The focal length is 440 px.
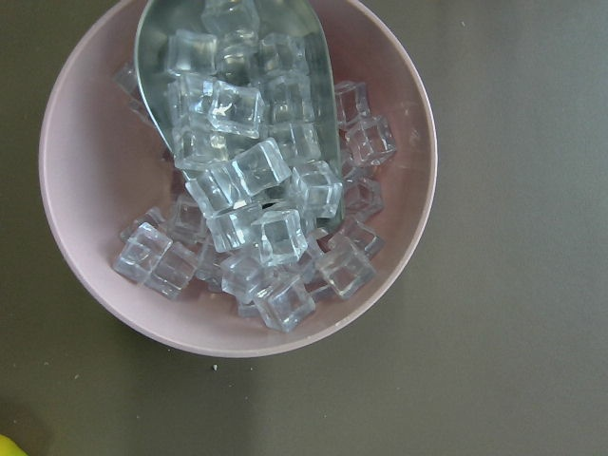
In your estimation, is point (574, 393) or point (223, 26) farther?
point (574, 393)

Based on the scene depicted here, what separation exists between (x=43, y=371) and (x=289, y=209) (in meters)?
0.227

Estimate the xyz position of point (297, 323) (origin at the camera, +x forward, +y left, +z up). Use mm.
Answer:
(237, 4, -52)

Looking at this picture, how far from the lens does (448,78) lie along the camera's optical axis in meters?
0.322

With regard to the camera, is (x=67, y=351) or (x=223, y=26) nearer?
(x=223, y=26)

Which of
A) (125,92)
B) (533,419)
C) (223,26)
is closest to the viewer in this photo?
(223,26)

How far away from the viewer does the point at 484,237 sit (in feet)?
1.036

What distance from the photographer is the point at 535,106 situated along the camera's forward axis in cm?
32.0

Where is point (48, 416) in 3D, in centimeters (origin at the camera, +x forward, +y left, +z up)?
(31.2, 18.3, -13.6)

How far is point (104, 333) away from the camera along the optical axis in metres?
0.315

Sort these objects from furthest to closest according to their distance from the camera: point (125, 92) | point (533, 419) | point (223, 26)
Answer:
point (533, 419), point (125, 92), point (223, 26)

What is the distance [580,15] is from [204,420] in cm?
40.3

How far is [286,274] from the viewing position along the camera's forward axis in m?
0.238

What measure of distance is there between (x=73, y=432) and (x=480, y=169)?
347mm

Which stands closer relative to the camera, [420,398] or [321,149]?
[321,149]

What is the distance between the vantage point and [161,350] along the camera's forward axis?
0.314 m

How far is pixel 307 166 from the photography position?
0.762 ft

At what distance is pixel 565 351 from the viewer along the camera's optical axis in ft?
1.023

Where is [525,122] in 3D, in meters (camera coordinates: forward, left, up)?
(0.320, -0.161, 0.076)

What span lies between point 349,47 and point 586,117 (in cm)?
19.3

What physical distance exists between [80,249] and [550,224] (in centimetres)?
30.7

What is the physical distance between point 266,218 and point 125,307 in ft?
0.279

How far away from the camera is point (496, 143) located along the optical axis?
12.56 inches
